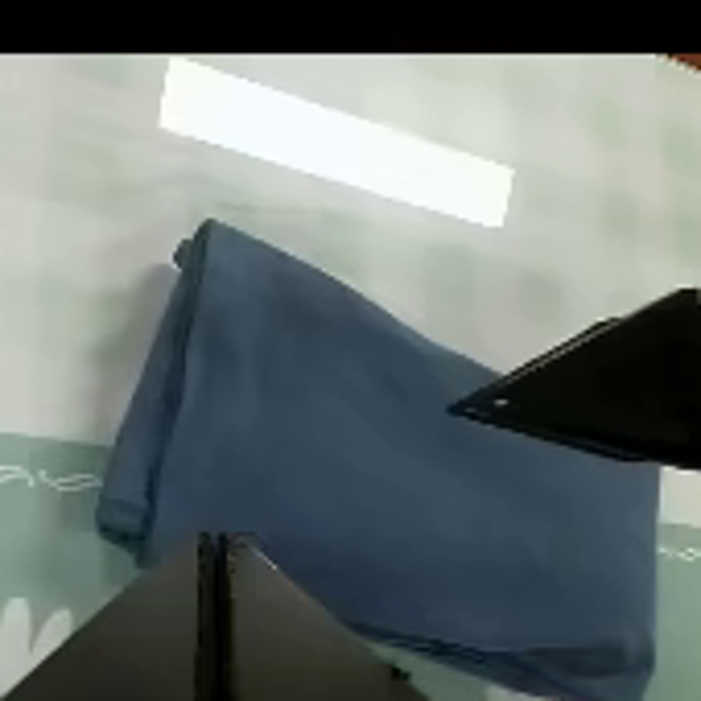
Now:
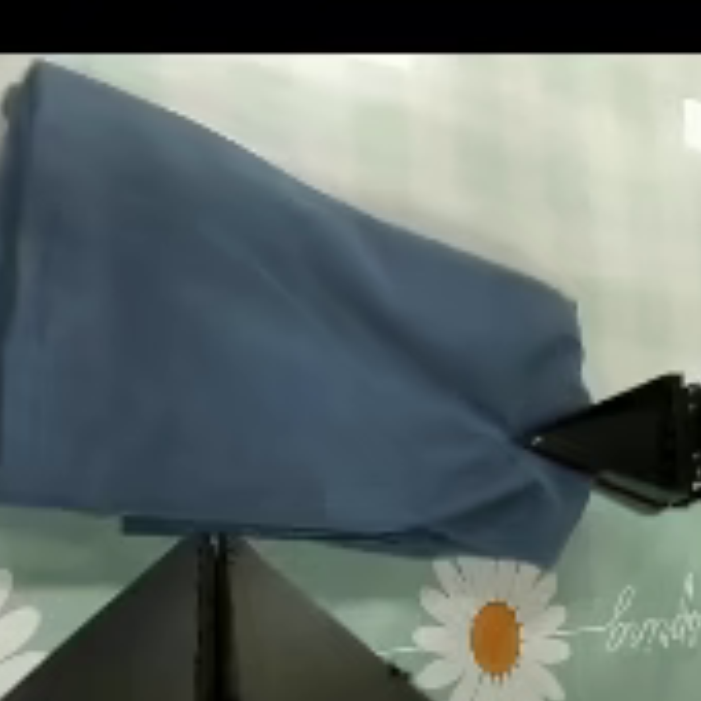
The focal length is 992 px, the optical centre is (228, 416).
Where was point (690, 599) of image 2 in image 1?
out of view
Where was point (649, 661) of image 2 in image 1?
out of view
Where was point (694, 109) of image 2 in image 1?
out of view
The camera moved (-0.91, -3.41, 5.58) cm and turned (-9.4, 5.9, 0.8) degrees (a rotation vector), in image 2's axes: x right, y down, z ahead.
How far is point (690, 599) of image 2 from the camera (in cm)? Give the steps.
In image 1: out of view, so can't triangulate
Depth ≈ 63.0 cm
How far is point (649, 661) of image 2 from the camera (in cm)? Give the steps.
In image 1: out of view, so can't triangulate
Depth ≈ 59.9 cm
